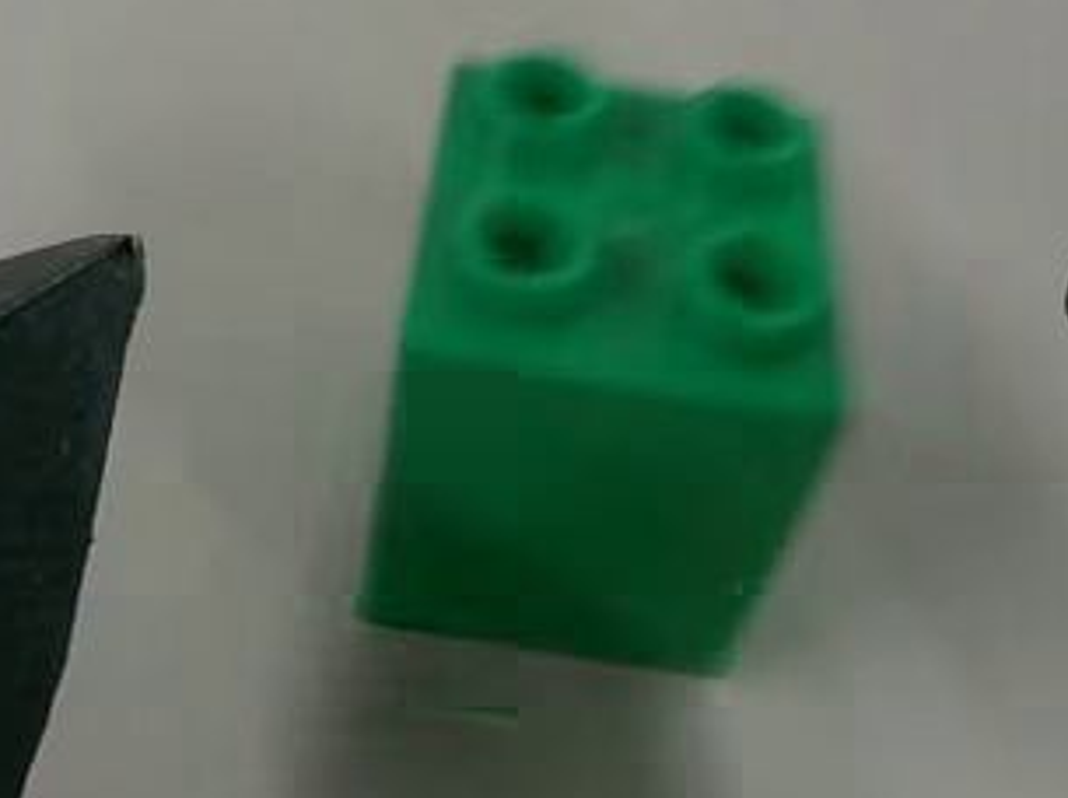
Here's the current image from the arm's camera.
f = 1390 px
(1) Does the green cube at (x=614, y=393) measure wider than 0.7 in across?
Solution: yes
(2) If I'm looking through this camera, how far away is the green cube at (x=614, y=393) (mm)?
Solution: I'd estimate 101 mm.
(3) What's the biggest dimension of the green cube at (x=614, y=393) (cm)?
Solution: About 5.0 cm, I think.
